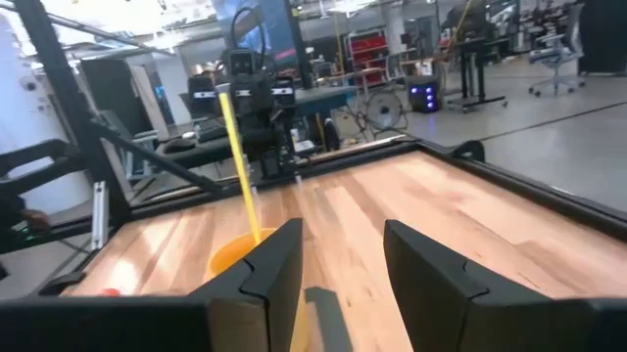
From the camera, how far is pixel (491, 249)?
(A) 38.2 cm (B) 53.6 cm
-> (A)
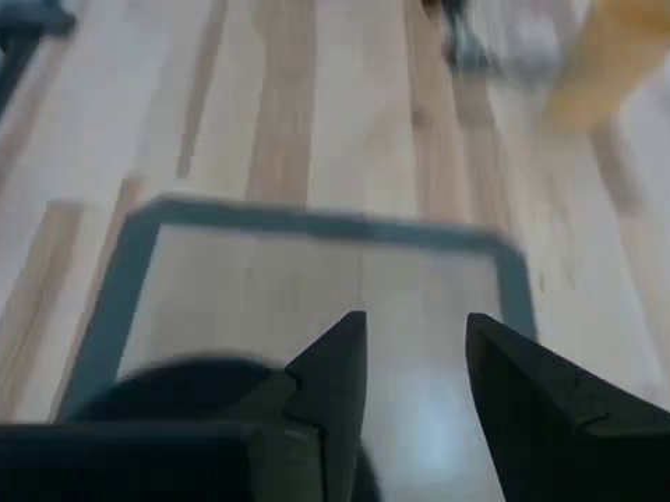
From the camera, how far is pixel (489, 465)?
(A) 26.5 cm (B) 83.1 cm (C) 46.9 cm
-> (A)
